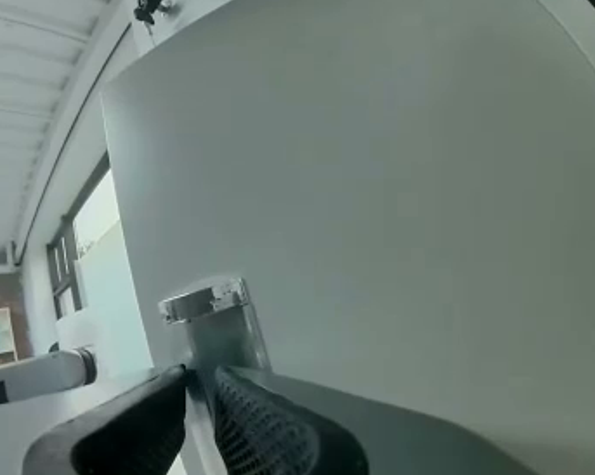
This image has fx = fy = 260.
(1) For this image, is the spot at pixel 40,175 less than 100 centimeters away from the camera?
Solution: no
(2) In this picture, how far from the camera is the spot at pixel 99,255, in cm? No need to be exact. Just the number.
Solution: 175
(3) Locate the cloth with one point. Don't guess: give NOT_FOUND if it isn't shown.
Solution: NOT_FOUND
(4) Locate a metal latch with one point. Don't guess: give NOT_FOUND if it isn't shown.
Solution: 209,309
